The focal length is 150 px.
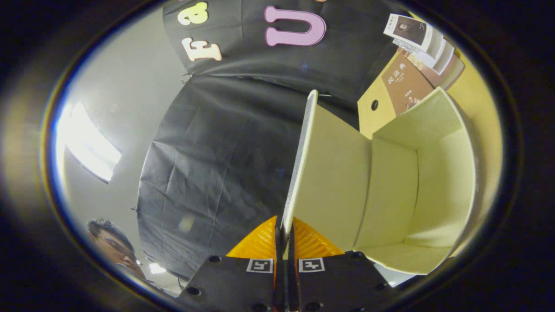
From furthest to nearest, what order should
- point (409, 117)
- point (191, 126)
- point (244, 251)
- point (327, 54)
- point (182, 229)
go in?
point (191, 126)
point (182, 229)
point (327, 54)
point (409, 117)
point (244, 251)

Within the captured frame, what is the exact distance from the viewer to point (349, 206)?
0.197 metres

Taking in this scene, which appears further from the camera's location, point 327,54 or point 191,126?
point 191,126

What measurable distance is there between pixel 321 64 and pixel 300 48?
16.3 cm

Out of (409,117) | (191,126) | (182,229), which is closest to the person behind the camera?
(409,117)

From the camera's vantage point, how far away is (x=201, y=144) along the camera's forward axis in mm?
881

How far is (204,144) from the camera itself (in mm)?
880

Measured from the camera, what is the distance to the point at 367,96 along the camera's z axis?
0.623m

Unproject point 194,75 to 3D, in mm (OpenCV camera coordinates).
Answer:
(-789, -867, 1068)

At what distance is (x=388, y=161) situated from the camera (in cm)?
23.9

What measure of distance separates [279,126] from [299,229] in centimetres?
81.6

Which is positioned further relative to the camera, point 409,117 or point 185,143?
point 185,143

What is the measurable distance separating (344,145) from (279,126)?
695 mm

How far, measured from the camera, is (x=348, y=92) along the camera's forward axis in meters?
0.812

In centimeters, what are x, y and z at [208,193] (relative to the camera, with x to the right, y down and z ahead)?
(-39.9, 24.4, 78.6)

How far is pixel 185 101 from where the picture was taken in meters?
1.016

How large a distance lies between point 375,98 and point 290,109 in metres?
0.522

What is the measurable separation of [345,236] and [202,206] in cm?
82.2

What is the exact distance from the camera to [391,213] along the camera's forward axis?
208mm

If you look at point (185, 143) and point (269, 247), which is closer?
point (269, 247)

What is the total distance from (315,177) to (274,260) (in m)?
0.130

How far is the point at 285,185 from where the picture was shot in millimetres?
775

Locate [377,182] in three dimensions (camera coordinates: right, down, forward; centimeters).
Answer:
(17.9, 5.5, 22.5)
